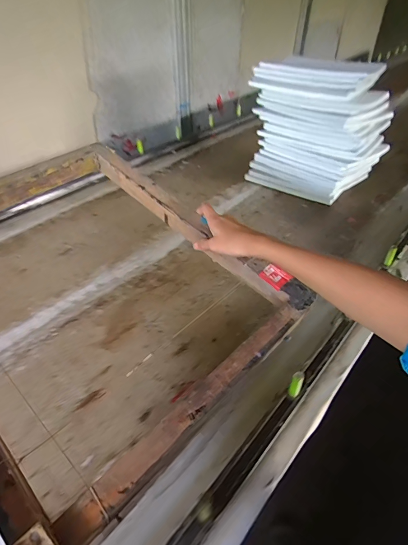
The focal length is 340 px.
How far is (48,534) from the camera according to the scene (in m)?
0.263

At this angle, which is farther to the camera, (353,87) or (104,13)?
(104,13)

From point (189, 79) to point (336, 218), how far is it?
1.086m

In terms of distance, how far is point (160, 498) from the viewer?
0.414m

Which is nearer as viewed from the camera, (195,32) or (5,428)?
(5,428)

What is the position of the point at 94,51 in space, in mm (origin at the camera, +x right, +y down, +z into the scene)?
(-399, -806, 1226)

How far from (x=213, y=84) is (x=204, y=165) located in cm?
80.0

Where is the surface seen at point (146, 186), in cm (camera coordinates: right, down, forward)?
(-9.8, -14.7, 57.4)

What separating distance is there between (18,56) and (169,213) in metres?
0.981

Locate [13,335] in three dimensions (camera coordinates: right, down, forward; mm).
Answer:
(-339, 112, 599)

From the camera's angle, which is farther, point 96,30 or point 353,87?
point 96,30

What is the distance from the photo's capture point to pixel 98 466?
0.438m

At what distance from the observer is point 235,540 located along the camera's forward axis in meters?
0.390

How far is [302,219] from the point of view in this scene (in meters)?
0.895

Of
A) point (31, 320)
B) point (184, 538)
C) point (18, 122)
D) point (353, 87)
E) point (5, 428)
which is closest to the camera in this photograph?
point (184, 538)

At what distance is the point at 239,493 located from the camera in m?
0.412

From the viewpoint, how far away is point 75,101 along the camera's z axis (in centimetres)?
125.1

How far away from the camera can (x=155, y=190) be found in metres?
0.567

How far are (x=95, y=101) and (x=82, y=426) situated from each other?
4.047 ft

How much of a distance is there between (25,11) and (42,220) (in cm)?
70.5

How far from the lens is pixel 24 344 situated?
1.927ft

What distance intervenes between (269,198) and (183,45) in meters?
0.958

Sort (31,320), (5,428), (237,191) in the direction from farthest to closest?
(237,191), (31,320), (5,428)
